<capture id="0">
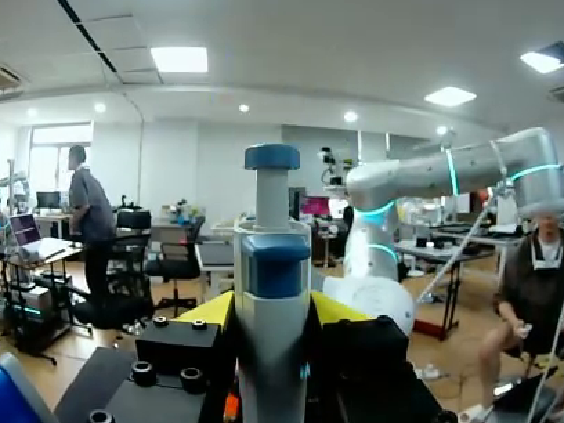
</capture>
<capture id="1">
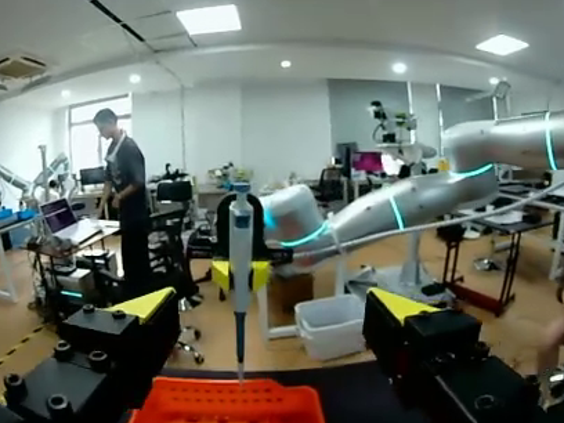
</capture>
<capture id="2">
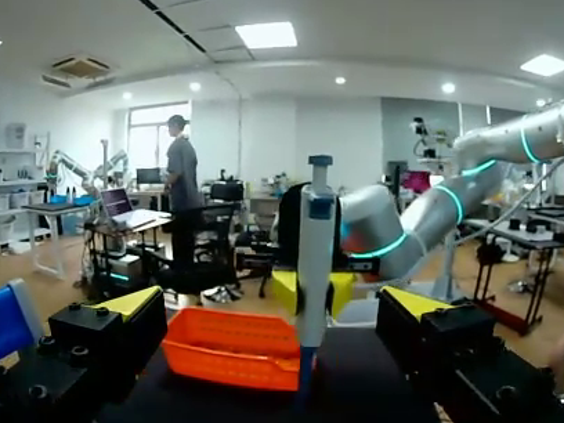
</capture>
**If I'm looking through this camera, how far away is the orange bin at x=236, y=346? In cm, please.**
about 61 cm

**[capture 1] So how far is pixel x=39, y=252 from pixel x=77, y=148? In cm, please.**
about 461 cm

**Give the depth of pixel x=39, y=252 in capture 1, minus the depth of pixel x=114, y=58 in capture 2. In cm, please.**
-167 cm

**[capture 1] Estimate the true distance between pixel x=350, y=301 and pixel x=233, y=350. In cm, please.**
about 83 cm

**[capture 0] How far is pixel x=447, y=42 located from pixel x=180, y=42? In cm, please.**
about 265 cm

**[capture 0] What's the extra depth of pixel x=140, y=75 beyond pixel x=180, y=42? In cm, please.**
about 68 cm

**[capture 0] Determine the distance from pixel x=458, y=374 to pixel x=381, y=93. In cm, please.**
about 366 cm

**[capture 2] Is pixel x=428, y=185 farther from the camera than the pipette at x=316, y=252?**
yep

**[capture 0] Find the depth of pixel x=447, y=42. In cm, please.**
about 219 cm

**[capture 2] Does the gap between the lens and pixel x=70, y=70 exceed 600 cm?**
nope

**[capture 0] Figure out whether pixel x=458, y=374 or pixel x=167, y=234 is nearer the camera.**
pixel x=458, y=374

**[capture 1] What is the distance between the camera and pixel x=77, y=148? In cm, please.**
about 479 cm

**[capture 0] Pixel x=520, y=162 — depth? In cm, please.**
about 45 cm

